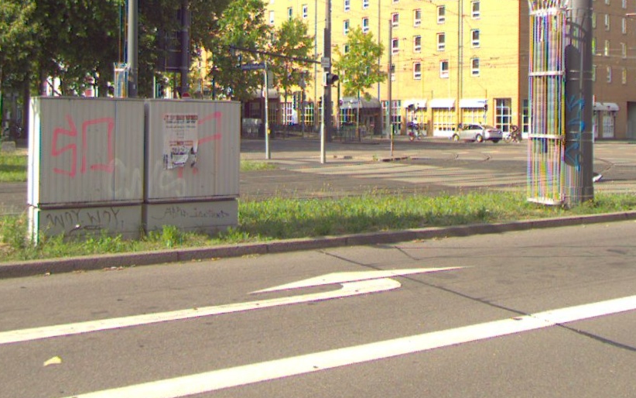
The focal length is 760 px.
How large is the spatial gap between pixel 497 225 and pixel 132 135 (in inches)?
182

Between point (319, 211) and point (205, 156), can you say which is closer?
point (205, 156)

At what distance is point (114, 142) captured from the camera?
308 inches

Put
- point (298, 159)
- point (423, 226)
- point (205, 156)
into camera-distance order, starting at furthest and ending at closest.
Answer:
1. point (298, 159)
2. point (423, 226)
3. point (205, 156)

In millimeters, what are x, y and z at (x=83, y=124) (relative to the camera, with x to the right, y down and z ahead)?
(-2409, -730, 7625)

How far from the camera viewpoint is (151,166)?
814 centimetres

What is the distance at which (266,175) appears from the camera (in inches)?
732

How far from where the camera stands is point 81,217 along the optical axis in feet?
25.4

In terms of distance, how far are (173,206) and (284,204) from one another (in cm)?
382

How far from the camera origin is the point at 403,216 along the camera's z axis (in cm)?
951

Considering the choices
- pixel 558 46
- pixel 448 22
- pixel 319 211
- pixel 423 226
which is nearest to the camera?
pixel 423 226

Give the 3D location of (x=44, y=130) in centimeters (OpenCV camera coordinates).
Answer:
(-275, -65, 741)

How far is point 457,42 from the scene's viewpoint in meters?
77.9

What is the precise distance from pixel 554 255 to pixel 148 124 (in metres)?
4.39

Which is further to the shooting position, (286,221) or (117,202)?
(286,221)

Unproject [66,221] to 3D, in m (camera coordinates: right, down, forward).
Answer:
(-2.57, 0.23, 7.68)

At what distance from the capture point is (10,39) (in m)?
29.0

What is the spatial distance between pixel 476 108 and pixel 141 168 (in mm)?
71765

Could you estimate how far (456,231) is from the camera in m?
9.17

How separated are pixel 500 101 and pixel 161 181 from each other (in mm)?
70974

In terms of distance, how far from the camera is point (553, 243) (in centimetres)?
858

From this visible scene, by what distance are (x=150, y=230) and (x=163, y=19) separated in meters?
32.6

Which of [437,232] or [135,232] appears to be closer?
[135,232]
